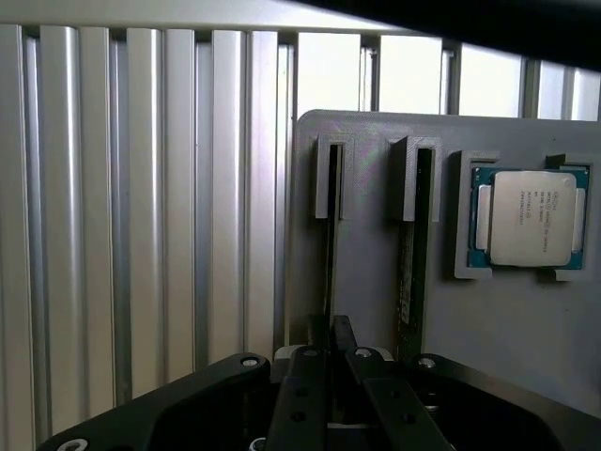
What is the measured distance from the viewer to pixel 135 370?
18.3 cm

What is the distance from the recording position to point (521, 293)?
0.583 ft

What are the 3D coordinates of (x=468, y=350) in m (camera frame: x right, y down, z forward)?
(0.082, 0.059, 0.178)

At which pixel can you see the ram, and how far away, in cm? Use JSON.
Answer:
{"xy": [331, 263], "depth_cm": 16.7}

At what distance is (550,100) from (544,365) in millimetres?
131

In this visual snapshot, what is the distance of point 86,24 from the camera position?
0.174m

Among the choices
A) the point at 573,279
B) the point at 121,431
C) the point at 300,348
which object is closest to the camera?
the point at 121,431

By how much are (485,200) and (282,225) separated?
0.305 feet

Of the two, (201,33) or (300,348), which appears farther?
(201,33)

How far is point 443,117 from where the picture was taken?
172 millimetres

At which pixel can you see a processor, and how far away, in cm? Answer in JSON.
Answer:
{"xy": [530, 217], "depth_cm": 16.0}

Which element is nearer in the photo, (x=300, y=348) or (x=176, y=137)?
(x=300, y=348)

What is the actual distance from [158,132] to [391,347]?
152 millimetres

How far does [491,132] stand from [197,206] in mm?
145

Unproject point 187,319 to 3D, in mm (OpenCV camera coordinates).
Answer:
(-56, 45, 183)

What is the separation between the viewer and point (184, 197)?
180mm

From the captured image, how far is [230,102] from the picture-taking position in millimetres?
178

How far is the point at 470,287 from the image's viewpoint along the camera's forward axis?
177 millimetres

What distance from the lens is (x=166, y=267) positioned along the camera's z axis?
182mm
